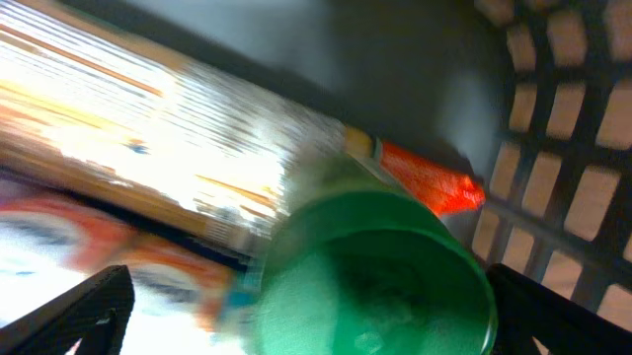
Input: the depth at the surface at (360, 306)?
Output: Roughly 7.9 cm.
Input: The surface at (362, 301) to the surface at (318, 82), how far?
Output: Best guess: 12.0 cm.
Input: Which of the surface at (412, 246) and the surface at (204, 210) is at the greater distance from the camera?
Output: The surface at (204, 210) lies farther out.
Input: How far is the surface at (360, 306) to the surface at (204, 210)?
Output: They're about 10.7 cm apart.
